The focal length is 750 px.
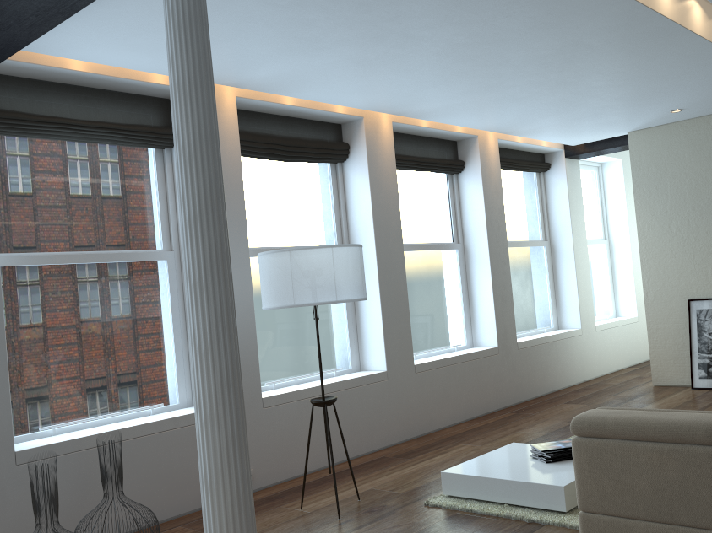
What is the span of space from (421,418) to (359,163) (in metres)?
2.47

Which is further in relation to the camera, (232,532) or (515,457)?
(515,457)

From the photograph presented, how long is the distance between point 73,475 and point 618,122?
6.43 metres

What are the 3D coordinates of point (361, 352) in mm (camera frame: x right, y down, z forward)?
(49, 808, 6988)

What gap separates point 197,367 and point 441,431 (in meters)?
4.93

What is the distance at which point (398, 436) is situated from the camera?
22.3 ft

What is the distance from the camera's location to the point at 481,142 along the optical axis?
27.0 feet

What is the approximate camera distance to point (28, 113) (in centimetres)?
490

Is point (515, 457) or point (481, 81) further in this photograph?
point (481, 81)

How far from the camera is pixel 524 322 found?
9.16 meters

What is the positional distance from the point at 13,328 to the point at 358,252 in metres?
2.22

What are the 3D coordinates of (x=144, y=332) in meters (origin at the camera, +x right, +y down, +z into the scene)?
(-1.52, 0.48, 5.44)

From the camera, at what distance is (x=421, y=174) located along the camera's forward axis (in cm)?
800

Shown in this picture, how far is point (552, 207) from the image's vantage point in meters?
9.75

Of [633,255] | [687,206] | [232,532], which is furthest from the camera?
[633,255]

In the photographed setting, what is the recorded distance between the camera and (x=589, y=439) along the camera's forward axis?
3.68 meters

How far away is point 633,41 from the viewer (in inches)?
205

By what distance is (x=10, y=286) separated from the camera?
480 cm

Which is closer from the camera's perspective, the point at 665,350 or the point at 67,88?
the point at 67,88

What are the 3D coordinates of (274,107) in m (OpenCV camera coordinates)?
(-0.67, -1.31, 6.22)

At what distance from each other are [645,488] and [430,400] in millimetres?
3770

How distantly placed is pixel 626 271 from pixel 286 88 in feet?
23.1

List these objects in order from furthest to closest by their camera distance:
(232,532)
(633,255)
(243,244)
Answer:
1. (633,255)
2. (243,244)
3. (232,532)
